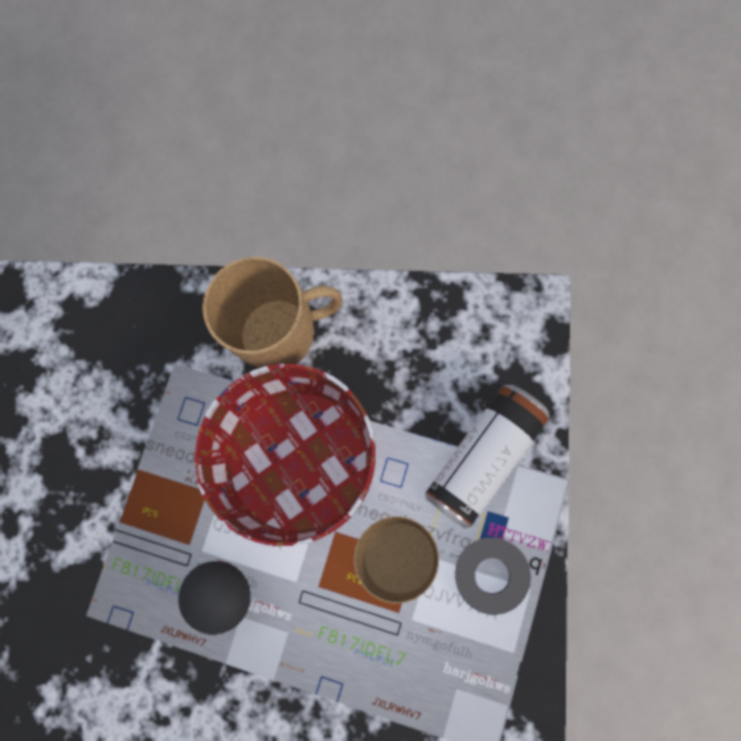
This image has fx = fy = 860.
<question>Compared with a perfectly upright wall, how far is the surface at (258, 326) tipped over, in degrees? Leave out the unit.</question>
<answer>90</answer>
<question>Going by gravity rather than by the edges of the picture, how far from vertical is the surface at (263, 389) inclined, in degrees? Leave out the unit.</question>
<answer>12</answer>
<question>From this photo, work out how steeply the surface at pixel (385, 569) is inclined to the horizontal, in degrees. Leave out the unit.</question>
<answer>0</answer>
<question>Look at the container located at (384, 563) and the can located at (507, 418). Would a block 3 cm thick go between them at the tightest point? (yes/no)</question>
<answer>No</answer>
